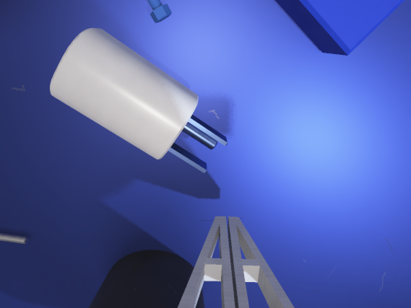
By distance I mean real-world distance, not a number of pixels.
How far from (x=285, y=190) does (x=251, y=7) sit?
0.259 feet

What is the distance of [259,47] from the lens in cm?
11.1

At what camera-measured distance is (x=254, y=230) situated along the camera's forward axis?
14.2cm

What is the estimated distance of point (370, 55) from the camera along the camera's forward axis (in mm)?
113

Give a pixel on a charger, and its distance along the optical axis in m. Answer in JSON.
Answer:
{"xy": [130, 97], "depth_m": 0.089}

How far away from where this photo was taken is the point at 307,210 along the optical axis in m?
0.139

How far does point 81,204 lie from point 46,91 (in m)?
0.052

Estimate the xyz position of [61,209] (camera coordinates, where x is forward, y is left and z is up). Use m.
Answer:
(0.137, 0.067, -0.026)

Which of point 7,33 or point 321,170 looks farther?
point 321,170

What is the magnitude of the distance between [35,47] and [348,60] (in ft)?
0.395

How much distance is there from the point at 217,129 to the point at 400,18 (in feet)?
0.265

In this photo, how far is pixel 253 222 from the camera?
0.462 ft

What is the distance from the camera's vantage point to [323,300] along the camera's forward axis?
16.0cm

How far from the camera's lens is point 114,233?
14.3 centimetres

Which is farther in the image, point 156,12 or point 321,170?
point 321,170

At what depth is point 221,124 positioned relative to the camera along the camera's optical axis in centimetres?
12.3

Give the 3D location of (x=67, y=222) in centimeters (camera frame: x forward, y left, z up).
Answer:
(14.0, 6.5, -3.2)
